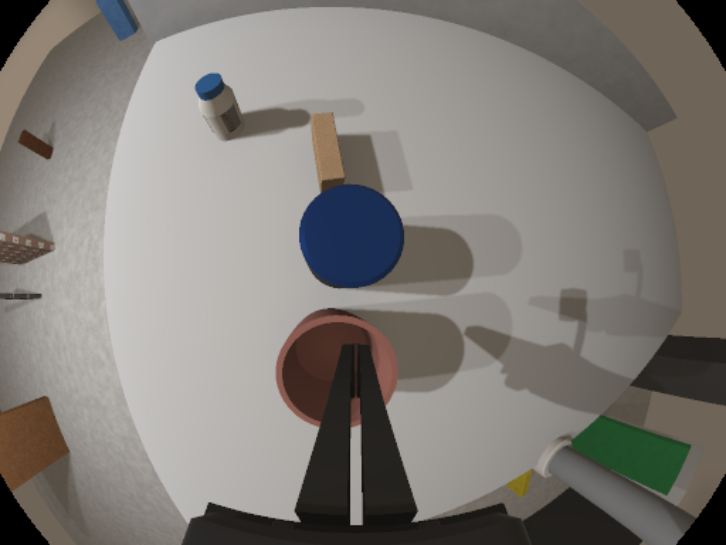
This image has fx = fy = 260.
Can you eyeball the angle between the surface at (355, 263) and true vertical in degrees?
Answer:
90
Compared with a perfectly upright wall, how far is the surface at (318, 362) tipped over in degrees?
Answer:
90
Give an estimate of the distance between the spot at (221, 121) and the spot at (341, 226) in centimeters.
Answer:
20.6
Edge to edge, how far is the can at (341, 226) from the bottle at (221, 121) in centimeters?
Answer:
16.5
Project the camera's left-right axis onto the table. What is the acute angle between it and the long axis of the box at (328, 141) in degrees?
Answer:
79
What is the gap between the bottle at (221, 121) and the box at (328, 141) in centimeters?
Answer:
9.1
